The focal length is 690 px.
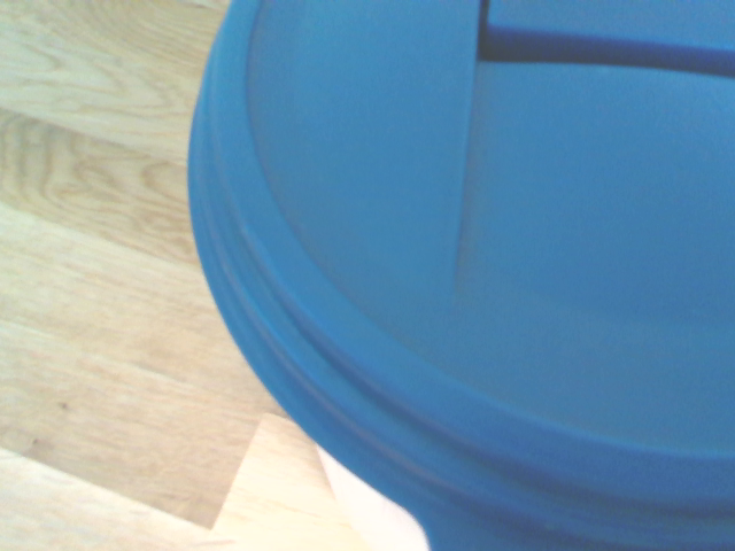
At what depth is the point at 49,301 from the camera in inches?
12.74

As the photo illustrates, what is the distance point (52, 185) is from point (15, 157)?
0.027 metres

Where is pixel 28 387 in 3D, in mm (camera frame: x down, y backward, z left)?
(52, -307, 149)

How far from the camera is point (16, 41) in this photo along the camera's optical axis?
1.258ft

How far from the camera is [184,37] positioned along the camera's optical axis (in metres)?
0.388

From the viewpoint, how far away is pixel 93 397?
12.01 inches

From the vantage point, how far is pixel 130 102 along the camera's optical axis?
0.368 m

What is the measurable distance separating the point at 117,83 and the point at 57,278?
113mm

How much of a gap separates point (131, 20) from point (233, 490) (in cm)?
26.3

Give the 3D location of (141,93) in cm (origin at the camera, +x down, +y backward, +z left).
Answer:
(-9.3, -37.1, 12.0)

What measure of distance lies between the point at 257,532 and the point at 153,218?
15.5cm

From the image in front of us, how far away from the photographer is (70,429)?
0.299 meters

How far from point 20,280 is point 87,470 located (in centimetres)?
9.7

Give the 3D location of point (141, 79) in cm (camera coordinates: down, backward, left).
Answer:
(-10.1, -37.4, 12.1)

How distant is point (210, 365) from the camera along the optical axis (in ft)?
1.030

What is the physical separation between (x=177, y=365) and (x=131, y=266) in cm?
5.5

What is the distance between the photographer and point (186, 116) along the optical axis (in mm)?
371

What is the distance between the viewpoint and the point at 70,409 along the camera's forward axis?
0.994 ft
